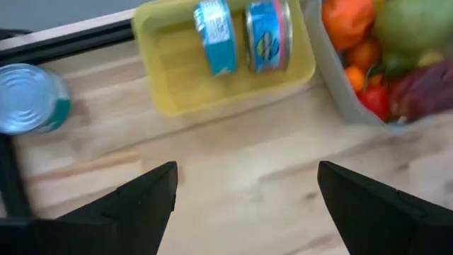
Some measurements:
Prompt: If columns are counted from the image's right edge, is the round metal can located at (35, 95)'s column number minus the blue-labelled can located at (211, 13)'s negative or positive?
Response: Positive

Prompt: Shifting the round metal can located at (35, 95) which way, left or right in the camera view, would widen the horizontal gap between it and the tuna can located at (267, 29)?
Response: Left

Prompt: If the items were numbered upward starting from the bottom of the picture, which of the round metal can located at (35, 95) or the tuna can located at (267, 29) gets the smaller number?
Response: The round metal can

